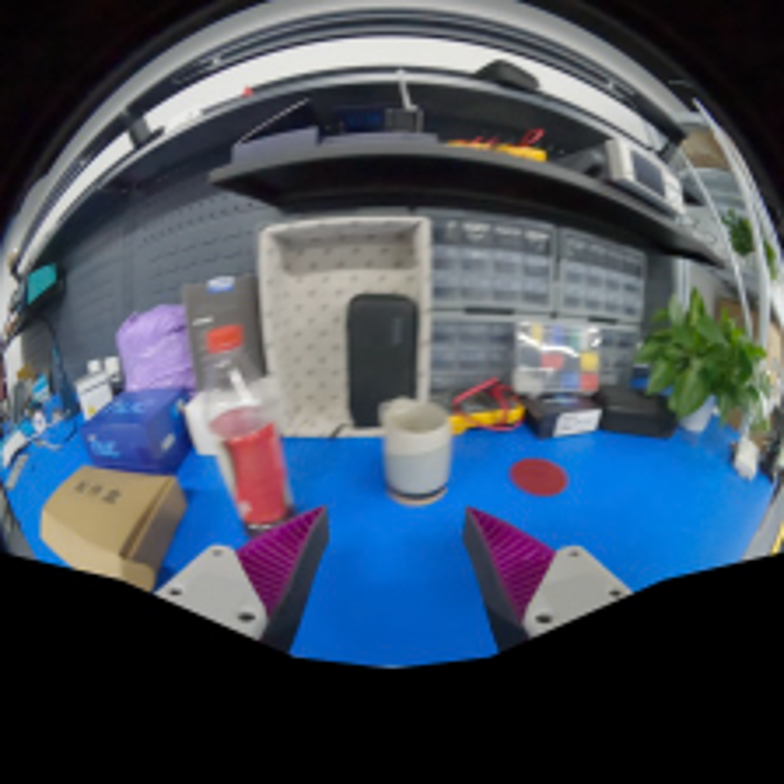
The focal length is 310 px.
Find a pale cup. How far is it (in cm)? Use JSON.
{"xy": [418, 449], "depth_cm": 33.7}
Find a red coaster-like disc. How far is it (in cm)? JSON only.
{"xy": [540, 474], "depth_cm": 40.5}
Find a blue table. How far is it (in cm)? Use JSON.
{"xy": [596, 519], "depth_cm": 30.3}
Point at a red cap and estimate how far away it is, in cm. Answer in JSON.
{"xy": [225, 341], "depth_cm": 23.9}
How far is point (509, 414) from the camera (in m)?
0.51
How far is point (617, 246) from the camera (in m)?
0.46
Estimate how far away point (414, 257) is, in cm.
46.0
